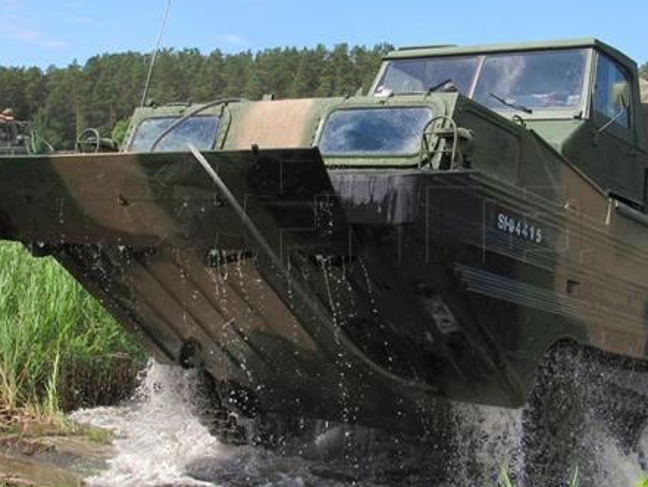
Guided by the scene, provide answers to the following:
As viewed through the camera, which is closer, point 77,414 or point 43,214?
point 43,214

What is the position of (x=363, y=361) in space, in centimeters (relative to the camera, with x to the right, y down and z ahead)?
(16, 48, 474)

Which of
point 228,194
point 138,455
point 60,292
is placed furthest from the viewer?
point 60,292

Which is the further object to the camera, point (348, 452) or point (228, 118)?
point (348, 452)

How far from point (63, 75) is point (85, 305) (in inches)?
896

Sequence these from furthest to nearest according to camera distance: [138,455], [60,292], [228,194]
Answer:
[60,292], [138,455], [228,194]

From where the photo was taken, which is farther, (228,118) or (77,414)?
(77,414)

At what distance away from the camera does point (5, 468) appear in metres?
5.69

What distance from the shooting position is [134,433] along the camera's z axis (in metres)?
6.77

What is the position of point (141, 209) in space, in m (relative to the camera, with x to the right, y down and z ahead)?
(-0.72, -0.13, 4.54)

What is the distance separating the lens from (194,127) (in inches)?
211

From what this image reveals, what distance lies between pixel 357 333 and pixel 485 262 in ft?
2.23

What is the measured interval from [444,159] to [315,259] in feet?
2.05

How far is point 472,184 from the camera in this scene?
4.24 m

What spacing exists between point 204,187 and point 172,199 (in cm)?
21

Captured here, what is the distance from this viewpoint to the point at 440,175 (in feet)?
13.5

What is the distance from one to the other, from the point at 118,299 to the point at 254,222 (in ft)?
5.09

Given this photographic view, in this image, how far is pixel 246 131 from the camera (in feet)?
16.8

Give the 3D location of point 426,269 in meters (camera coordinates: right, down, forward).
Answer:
(0.38, 0.10, 4.26)

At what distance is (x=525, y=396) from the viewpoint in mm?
4734

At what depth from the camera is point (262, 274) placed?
181 inches

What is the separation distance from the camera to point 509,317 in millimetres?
4551

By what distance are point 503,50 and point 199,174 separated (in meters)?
2.47
